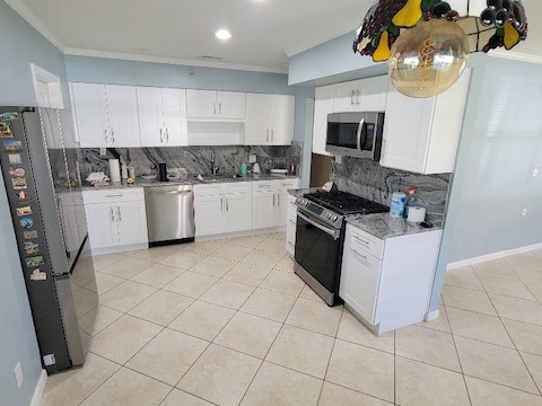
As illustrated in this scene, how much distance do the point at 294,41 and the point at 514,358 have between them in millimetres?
3337

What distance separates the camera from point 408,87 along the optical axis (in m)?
1.16

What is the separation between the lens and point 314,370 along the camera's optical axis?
218 centimetres

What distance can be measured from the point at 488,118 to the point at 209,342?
363cm

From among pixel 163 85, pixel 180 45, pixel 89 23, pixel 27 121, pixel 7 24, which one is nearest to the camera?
pixel 27 121

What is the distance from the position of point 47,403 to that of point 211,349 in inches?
41.7

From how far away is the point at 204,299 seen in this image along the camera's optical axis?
3.00 meters

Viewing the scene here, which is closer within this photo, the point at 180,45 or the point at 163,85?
the point at 180,45

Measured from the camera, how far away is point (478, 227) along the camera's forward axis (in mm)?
3744

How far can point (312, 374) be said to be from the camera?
214 cm

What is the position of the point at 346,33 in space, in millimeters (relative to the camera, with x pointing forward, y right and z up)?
(2594, 644, 1467)

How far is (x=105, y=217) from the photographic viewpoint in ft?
12.5

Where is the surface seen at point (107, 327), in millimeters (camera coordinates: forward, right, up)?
(2561, -1405, -1071)

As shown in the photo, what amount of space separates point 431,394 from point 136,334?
2262 mm

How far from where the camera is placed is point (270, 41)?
3.01 meters

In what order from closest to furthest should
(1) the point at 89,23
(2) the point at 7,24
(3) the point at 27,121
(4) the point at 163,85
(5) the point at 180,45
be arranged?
1. (3) the point at 27,121
2. (2) the point at 7,24
3. (1) the point at 89,23
4. (5) the point at 180,45
5. (4) the point at 163,85

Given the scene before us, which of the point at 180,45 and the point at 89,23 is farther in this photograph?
the point at 180,45

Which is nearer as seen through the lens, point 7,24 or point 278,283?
point 7,24

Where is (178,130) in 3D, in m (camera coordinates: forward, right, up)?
(4.21, -1.30, 1.02)

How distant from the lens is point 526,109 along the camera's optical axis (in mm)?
3525

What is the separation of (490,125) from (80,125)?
483 cm

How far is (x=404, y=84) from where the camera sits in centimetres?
115

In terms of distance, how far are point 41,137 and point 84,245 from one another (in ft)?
3.50
